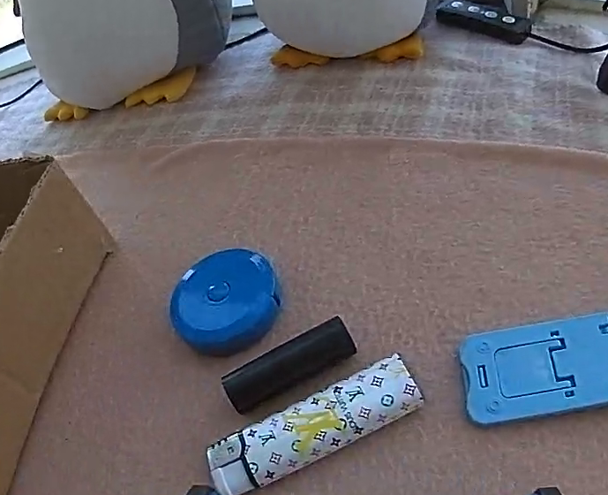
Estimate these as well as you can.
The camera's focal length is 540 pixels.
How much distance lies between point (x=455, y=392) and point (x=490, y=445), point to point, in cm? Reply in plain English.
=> Around 2.4 cm, point to point.
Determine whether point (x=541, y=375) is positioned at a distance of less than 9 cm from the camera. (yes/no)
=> no
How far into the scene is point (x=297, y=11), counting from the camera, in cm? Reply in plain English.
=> Looks like 33.3 cm.
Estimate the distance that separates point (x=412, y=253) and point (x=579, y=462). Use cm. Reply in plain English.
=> 11.3 cm or so.
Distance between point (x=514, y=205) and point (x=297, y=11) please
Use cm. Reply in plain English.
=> My estimate is 19.2 cm.
